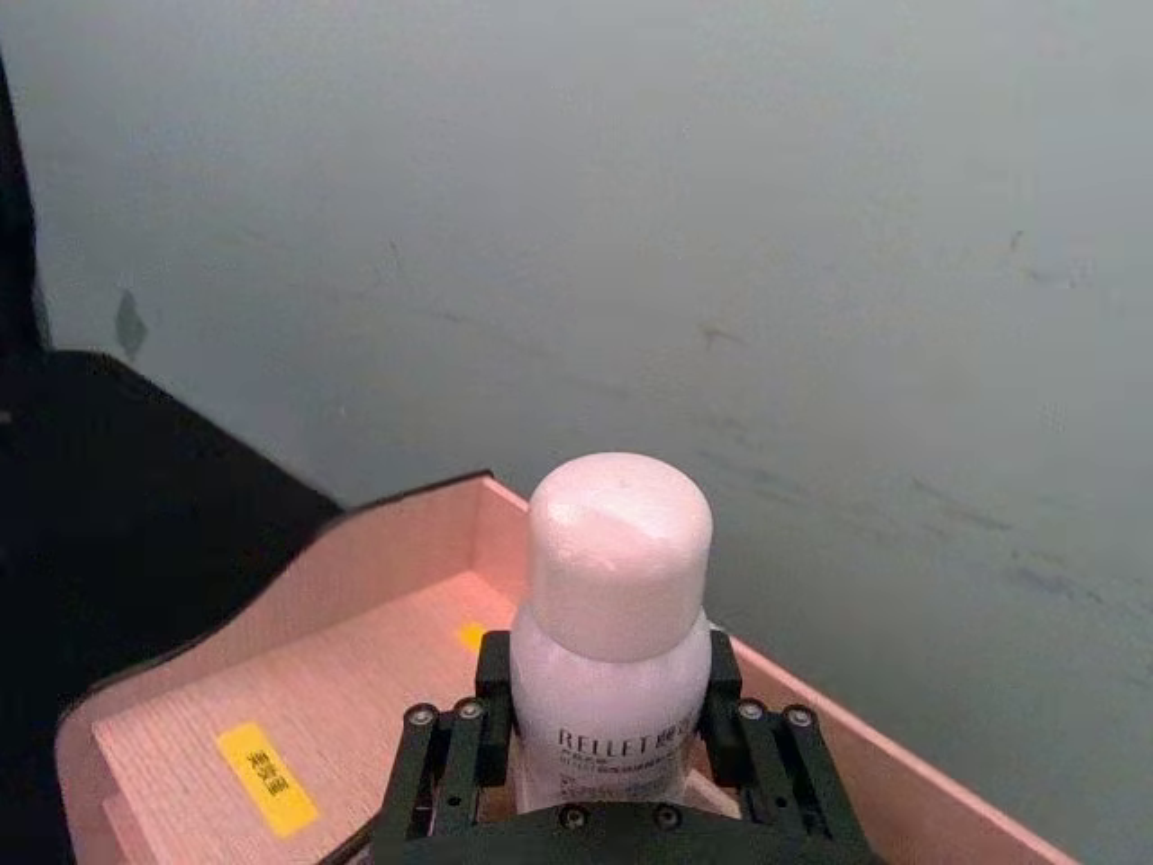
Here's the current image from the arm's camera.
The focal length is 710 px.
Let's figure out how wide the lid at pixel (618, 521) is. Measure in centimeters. Around 3.1 centimeters.
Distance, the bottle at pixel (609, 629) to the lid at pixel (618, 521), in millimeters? Around 20 millimeters.
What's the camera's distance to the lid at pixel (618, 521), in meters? Around 0.121 meters.
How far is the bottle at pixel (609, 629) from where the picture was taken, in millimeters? Around 124 millimeters.
